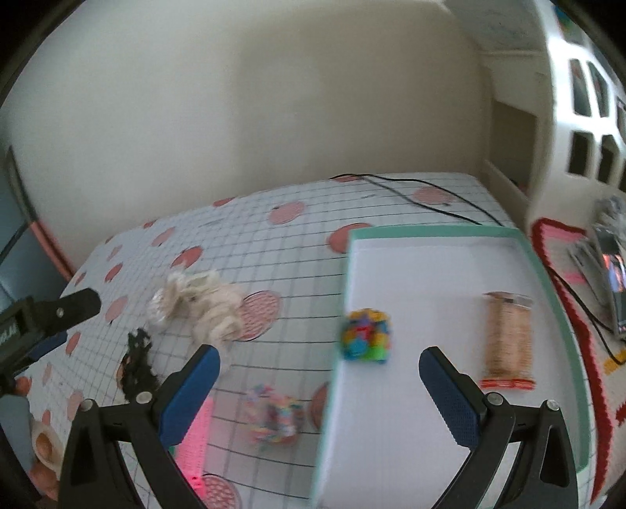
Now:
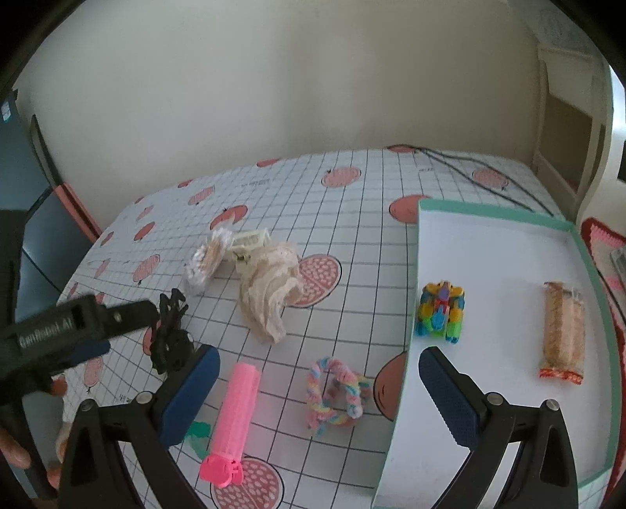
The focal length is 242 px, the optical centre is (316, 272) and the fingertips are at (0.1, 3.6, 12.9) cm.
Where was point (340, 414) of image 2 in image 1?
[277, 433]
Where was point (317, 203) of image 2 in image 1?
[263, 241]
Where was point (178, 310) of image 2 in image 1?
[144, 347]
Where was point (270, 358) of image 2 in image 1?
[220, 386]
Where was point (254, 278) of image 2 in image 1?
[201, 317]
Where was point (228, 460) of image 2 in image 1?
[189, 475]
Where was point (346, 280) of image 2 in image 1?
[284, 313]
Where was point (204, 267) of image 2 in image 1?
[163, 308]
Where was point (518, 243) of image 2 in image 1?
[457, 258]
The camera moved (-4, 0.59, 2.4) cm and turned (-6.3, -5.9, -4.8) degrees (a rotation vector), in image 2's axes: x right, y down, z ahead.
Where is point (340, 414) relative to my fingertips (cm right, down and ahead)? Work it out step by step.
Match in image 1: (277, 433)
Lens distortion: too large to triangulate
Estimated depth ≈ 15.8 cm
Right of the camera ≈ 1.7 cm
Down from the camera ≈ 10.6 cm
Offset = (right, down, depth) - fingertips = (1.7, 10.6, 15.8) - (0.1, 3.6, 12.9) = (1.6, 7.0, 2.9) cm
Between the fingers? no
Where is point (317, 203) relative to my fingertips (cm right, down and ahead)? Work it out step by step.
Match in image 1: (263, 241)
Lens distortion: too large to triangulate
Estimated depth ≈ 33.6 cm
Right of the camera ≈ 0.1 cm
Down from the camera ≈ -9.8 cm
Offset = (right, down, depth) - fingertips = (0.1, -9.8, 33.6) - (0.1, 3.6, 12.9) = (0.0, -13.4, 20.7) cm
Between the fingers? no
